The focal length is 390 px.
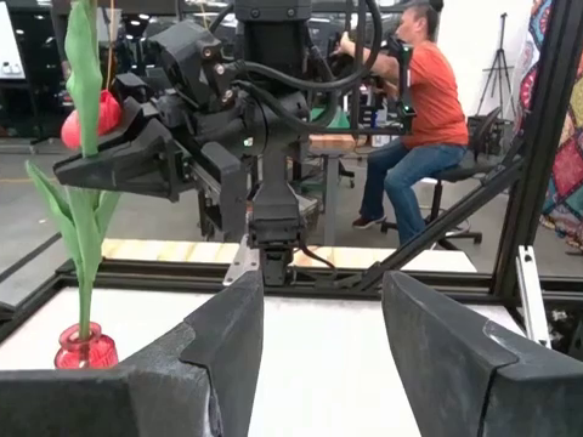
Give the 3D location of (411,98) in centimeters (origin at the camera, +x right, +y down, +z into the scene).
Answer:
(62.0, -62.1, 205.3)

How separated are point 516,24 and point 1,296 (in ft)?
15.256

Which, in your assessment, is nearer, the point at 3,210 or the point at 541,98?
the point at 541,98

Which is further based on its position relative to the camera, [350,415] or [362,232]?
[362,232]

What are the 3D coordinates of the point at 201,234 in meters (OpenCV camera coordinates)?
(-0.645, 0.117, 2.792)

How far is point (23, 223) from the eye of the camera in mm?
2963

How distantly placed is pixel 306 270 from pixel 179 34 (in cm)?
46.8

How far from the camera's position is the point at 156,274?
2.245 ft

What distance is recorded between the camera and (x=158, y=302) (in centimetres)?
61.9

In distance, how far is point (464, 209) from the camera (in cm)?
55.9

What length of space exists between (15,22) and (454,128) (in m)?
4.973

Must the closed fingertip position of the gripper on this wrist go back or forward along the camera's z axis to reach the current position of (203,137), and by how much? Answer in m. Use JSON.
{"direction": "forward", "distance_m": 0.189}

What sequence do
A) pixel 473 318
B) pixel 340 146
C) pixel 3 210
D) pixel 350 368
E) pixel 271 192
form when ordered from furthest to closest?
pixel 3 210, pixel 340 146, pixel 271 192, pixel 350 368, pixel 473 318

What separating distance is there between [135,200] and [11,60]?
2.864 meters

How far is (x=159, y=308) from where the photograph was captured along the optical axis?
60.5 cm

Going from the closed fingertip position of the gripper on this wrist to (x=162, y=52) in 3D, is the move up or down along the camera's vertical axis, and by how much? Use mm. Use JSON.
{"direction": "up", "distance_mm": 140}

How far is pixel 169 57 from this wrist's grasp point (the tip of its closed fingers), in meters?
0.236

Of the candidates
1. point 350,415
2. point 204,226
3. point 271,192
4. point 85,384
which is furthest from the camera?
point 204,226

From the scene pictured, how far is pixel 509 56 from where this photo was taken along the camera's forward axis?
3866mm

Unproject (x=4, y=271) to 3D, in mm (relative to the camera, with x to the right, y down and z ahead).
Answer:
(-1709, 315, 2292)

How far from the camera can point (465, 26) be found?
4.182 m

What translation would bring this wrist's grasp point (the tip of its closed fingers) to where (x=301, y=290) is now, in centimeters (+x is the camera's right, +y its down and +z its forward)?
(0.7, 9.7, 52.6)

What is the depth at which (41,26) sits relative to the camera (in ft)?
14.596

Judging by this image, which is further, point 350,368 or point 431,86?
point 431,86

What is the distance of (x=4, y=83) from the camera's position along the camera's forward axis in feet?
15.021

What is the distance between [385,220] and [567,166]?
1262 millimetres
